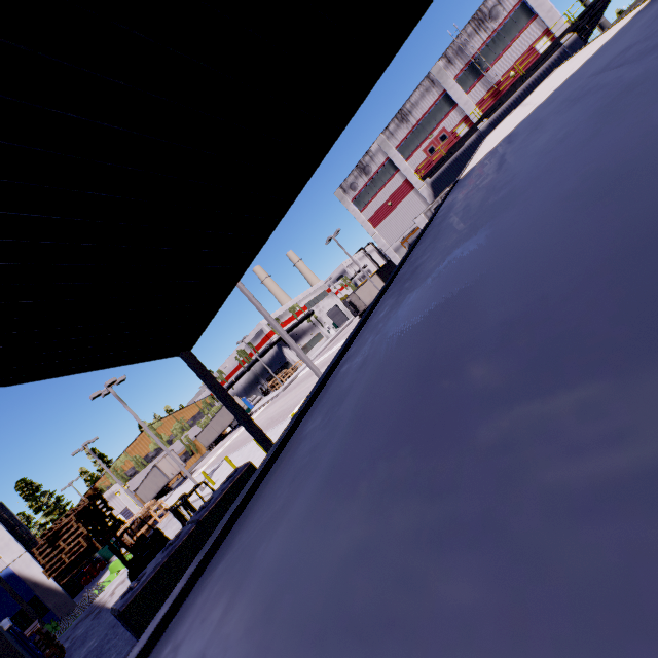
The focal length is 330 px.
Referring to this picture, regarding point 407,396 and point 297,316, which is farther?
point 297,316

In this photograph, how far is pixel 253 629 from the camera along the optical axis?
1.63ft

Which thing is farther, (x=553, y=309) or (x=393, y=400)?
(x=393, y=400)

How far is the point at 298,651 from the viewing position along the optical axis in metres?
0.40

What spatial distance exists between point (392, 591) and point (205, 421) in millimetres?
67933

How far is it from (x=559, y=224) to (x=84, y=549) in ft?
62.4

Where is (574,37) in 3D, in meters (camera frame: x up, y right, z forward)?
(24.00, 20.19, 27.09)

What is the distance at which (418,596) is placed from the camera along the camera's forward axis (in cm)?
33

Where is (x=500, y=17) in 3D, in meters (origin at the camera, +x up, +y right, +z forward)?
(27.15, 14.94, 28.72)

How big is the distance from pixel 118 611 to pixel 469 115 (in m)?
38.5

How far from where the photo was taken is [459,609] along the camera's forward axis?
29 cm

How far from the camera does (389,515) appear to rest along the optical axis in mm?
460

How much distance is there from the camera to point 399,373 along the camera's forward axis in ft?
2.75

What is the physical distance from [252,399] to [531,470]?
7022 centimetres

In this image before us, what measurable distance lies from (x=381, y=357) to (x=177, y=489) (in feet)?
146

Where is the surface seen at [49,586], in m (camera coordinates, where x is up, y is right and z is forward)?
(-17.16, -18.60, 21.92)

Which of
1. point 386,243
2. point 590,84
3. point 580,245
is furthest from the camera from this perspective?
point 386,243

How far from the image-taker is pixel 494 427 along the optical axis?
1.43ft

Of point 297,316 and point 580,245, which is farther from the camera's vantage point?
point 297,316

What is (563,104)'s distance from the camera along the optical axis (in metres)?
2.43

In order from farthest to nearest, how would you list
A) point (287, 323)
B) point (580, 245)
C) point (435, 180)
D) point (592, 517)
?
point (287, 323)
point (435, 180)
point (580, 245)
point (592, 517)

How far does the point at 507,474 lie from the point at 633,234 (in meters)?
0.45

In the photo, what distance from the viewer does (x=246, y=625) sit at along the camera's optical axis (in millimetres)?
518
